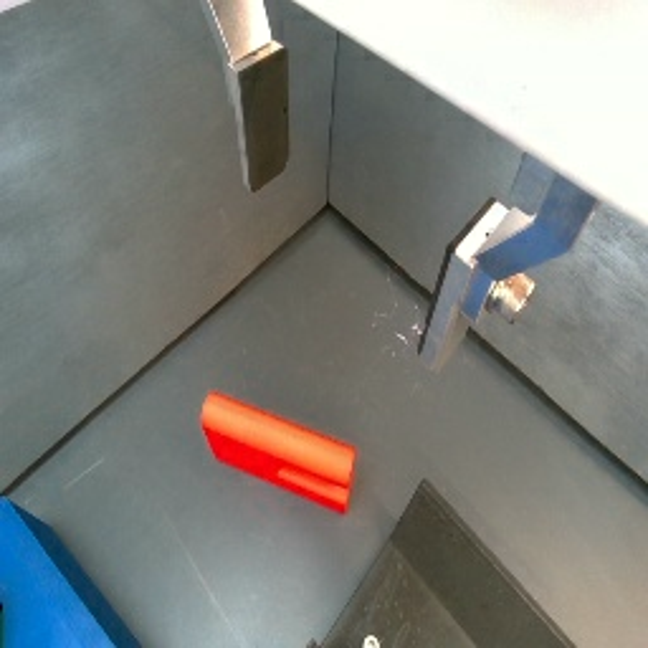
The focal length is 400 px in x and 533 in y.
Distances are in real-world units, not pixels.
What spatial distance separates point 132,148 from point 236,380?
16.1 cm

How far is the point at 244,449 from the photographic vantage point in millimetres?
261

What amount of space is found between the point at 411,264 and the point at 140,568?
281mm

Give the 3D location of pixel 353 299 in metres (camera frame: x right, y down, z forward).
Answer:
(0.034, -0.018, 0.363)

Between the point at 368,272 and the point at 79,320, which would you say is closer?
the point at 79,320

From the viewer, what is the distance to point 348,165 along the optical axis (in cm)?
39.7

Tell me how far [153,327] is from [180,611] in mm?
162

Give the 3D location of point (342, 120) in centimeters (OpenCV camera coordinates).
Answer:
(2.7, -15.7, 39.9)

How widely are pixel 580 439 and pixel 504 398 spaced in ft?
0.189

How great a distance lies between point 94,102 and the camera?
0.297 meters

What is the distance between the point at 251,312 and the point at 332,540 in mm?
163

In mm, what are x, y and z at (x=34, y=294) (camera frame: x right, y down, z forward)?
(-204, -17, 283)

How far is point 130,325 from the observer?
317 millimetres

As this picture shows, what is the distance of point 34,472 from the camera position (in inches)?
11.52

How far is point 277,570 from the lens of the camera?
26.2 centimetres

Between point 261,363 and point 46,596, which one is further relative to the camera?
point 261,363

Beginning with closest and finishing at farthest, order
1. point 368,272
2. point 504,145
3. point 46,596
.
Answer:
point 46,596, point 504,145, point 368,272

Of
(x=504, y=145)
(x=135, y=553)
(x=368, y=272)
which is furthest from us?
(x=368, y=272)

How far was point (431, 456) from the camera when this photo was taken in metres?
0.295

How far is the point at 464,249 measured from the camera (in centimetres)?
10.9

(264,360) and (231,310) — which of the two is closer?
(264,360)

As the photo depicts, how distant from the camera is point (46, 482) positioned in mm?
290

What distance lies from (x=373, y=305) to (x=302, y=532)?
0.531 ft
